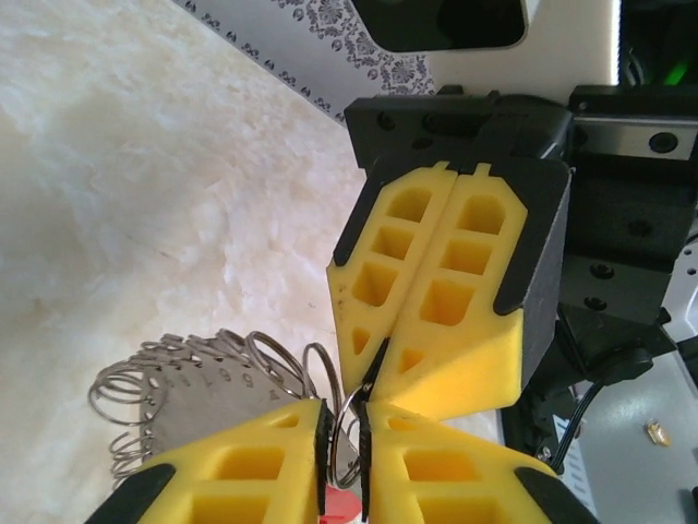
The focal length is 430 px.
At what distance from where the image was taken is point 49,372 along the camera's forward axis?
0.21 m

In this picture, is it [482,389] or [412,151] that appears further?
[412,151]

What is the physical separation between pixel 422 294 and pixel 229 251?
243 mm

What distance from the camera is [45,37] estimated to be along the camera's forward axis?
32.8cm

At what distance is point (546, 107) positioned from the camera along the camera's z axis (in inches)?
4.35

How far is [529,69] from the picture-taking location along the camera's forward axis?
0.376 feet

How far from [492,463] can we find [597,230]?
0.09 metres

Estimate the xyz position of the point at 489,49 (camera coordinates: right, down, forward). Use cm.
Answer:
(3.8, -5.6, 11.1)

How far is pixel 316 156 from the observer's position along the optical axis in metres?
0.46

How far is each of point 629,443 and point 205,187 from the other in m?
0.57

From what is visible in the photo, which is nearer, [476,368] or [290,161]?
[476,368]

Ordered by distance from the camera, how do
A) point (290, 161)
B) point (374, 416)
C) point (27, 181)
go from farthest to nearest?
point (290, 161) → point (27, 181) → point (374, 416)

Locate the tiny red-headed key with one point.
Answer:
[340, 509]

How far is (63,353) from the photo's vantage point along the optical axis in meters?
0.22

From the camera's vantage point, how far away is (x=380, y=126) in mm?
139

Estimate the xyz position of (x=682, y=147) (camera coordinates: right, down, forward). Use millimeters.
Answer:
(83, -29, 103)

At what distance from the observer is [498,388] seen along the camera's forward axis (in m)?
0.10

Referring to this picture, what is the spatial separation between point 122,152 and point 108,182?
34 millimetres
